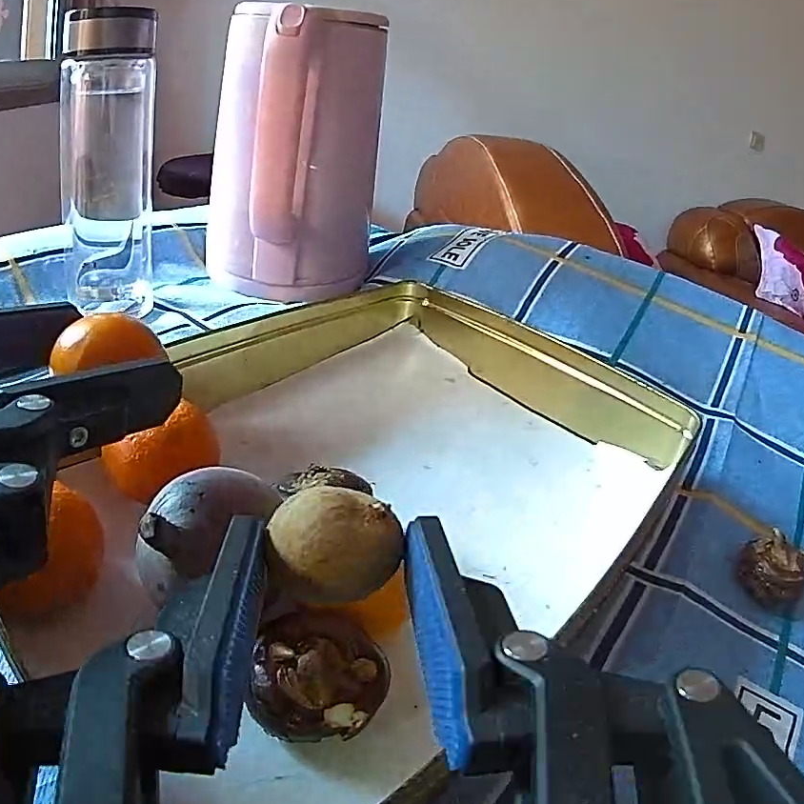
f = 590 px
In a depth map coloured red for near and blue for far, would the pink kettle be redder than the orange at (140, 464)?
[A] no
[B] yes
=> A
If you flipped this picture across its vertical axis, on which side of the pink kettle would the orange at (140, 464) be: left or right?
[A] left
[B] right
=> B
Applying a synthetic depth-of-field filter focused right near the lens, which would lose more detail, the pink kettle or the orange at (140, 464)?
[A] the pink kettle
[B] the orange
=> A
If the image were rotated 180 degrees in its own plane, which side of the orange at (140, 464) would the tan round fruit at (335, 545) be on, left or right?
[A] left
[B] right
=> A
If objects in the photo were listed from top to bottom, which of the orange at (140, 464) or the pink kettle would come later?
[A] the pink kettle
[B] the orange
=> B
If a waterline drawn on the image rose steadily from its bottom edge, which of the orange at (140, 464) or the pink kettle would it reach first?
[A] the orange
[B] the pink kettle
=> A
